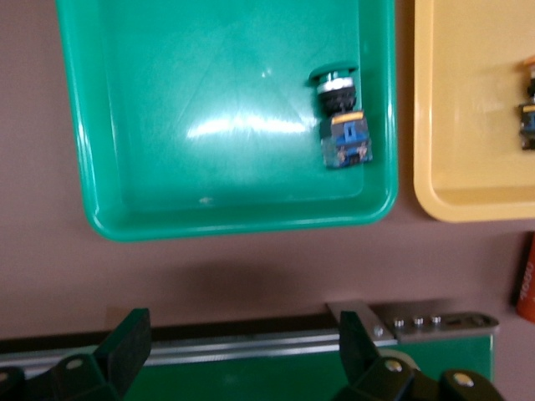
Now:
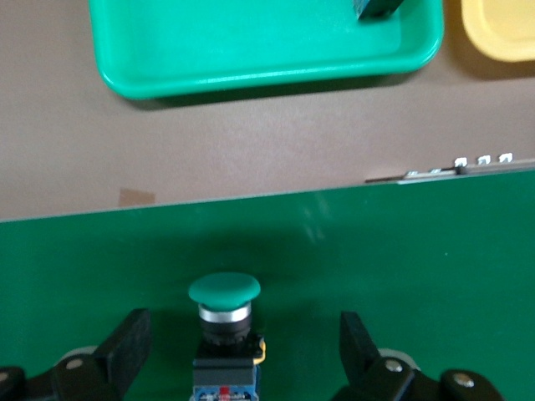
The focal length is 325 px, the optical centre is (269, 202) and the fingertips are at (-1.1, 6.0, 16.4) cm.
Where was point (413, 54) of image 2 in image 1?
[370, 210]
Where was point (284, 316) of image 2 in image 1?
out of view
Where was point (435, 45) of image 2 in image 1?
[390, 204]
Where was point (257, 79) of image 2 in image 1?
[234, 229]
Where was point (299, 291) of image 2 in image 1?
out of view
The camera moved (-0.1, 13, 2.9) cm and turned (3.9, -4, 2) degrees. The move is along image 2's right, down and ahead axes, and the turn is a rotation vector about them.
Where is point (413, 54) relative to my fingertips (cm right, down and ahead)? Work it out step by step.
Match in image 1: (370, 210)
Lens distortion: small
Corrected for the turn = (370, 210) rotated by (-3.9, 4, -2) degrees = (397, 229)
Shift in y = 229 - 54 = 175 px
Pixels from centre = 229 - 202 = 27 px
Depth = (focal length × move down - pixels from centre × move ahead) / shift = (325 × 13 - 27 × 2.9) / 175 = (4225 - 78.3) / 175 = 4146.7 / 175 = 23.7 cm
Right of the camera = (x - centre x) × depth / focal length = (413 - 269) × 23.7 / 325 = 10.5 cm
Down from the camera = (y - centre y) × depth / focal length = (54 - 202) × 23.7 / 325 = -10.8 cm
Offset = (right, down, depth) - fingertips = (10.5, -10.8, 23.7) - (-1.1, 6.0, 16.4) = (11.6, -16.8, 7.3) cm
Between the fingers? no
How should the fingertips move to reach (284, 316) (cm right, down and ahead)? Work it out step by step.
Match in image 1: out of view, so can't triangulate
Depth ≈ 19.4 cm
Right of the camera = (x - centre x) × depth / focal length = (284 - 269) × 19.4 / 325 = 0.9 cm
Down from the camera = (y - centre y) × depth / focal length = (316 - 202) × 19.4 / 325 = 6.8 cm
Offset = (right, down, depth) - fingertips = (0.9, 6.8, 19.4) - (-1.1, 6.0, 16.4) = (2.0, 0.8, 3.0) cm
Between the fingers? no
